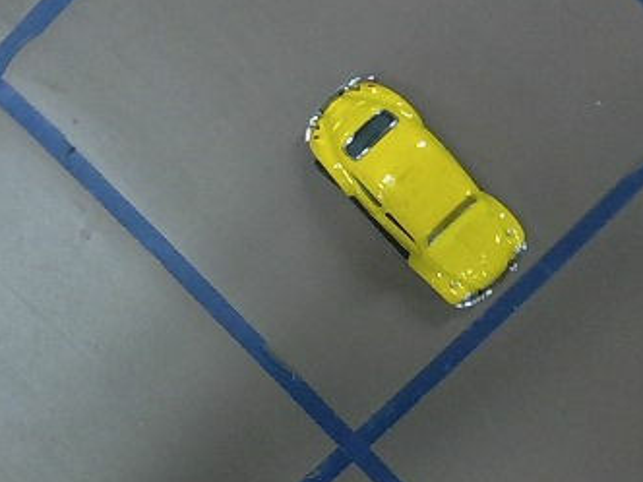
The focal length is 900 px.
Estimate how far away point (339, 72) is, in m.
0.409
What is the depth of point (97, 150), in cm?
41.2
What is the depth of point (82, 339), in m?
0.421
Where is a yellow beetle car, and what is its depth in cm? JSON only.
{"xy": [461, 241], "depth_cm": 38.6}
